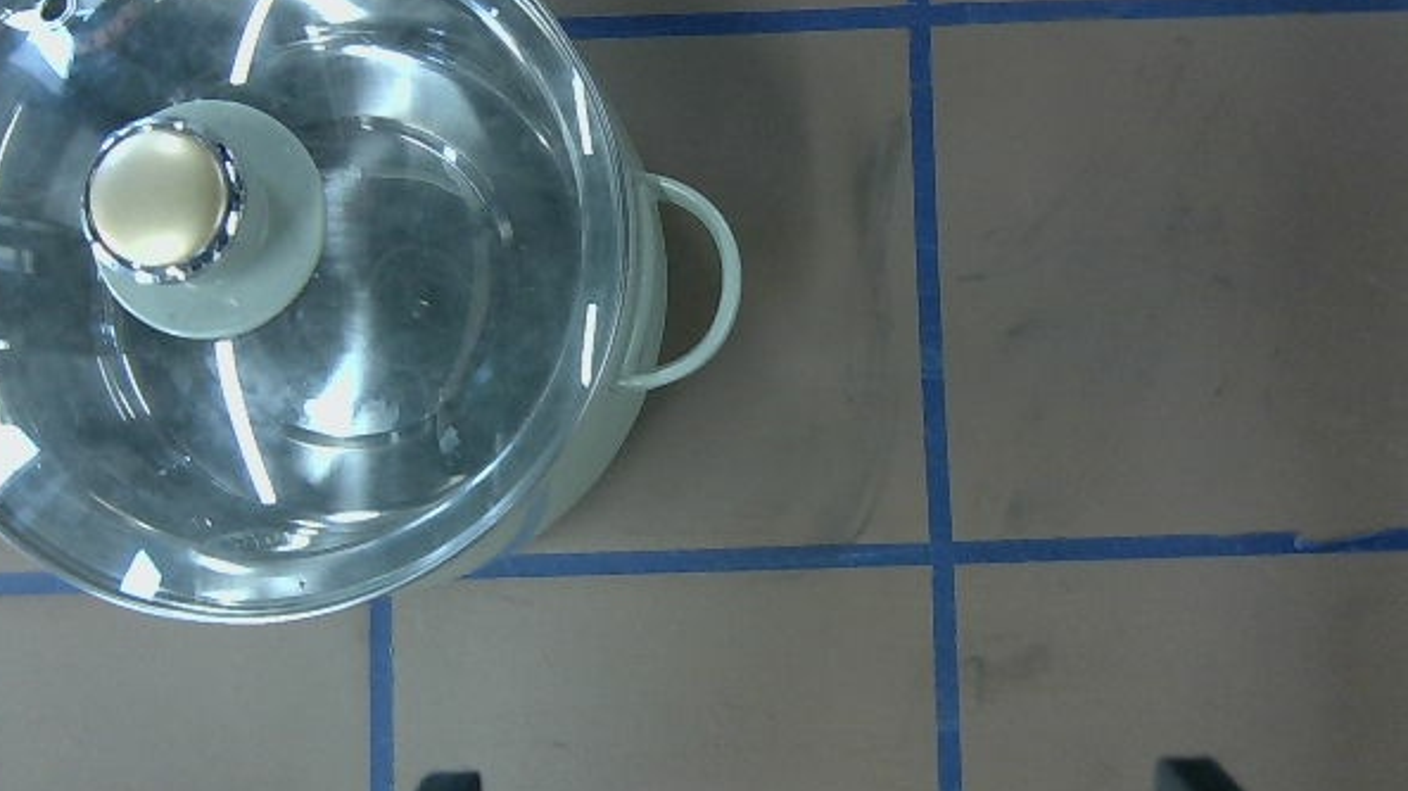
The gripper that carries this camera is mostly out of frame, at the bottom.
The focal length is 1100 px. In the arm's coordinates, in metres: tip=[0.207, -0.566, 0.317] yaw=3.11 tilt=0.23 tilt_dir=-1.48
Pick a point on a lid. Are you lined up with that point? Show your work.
Lid: pixel (300, 222)
Going straight down, the gripper lands at: (782, 613)
Gap right in the picture ≈ -0.139 m
Gap up in the picture ≈ 0.126 m
Picture right, in the arm's axes = (cos(yaw), sin(yaw)) = (cos(3.11), sin(3.11)) = (-1.000, 0.032)
Picture up, in the arm's axes = (-sin(yaw), cos(yaw)) = (-0.032, -1.000)
Move = gap right · picture right + gap up · picture up = -0.139 · (-1.000, 0.032) + 0.126 · (-0.032, -1.000) = (0.135, -0.130) m
Target = tip + move = (0.207, -0.566) + (0.135, -0.130) = (0.342, -0.696) m
Length of the move = √(0.135² + (-0.130)²) = 0.187 m
Lined up (within 0.02 m)? 0.187 ≥ 0.02, so no
